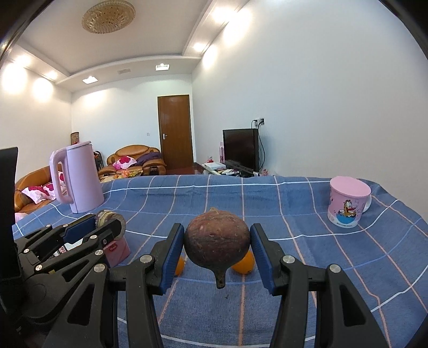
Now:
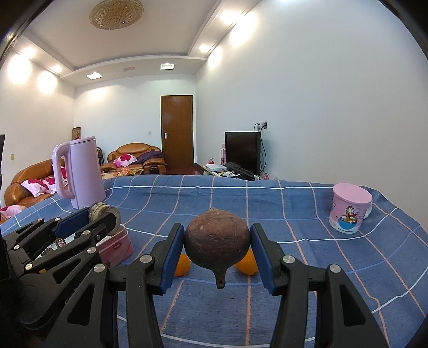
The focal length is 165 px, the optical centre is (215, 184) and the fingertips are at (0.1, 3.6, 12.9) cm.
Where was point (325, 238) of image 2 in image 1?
[323, 234]
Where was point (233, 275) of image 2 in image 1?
[228, 274]
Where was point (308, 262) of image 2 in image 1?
[305, 260]
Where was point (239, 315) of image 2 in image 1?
[232, 315]
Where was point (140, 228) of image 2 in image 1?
[137, 229]
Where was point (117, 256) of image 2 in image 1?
[114, 257]
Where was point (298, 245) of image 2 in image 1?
[295, 241]
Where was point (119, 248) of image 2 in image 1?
[115, 249]
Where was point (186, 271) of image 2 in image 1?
[181, 271]
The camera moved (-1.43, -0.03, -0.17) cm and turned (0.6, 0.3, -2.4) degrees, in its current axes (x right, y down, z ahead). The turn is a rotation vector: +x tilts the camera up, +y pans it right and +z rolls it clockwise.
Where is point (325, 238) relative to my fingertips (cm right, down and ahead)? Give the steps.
In image 1: (323, 234)
Lens distortion: too large to triangulate
Depth by eye ≈ 25.6 cm
Right of the camera ≈ 21.4 cm
Down from the camera ≈ 10.7 cm
Offset = (right, down, depth) − fingertips = (21.4, 10.7, 25.6) − (0.1, 3.6, 12.9) = (21.3, 7.1, 12.7) cm
Between the fingers? no
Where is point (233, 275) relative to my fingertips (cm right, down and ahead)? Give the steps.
In image 1: (228, 274)
Lens distortion: too large to triangulate
Depth by eye ≈ 20.3 cm
Right of the camera ≈ 2.5 cm
Down from the camera ≈ 12.7 cm
Offset = (right, down, depth) − fingertips = (2.5, 12.7, 20.3) − (0.1, 3.6, 12.9) = (2.4, 9.1, 7.4) cm
Between the fingers? no
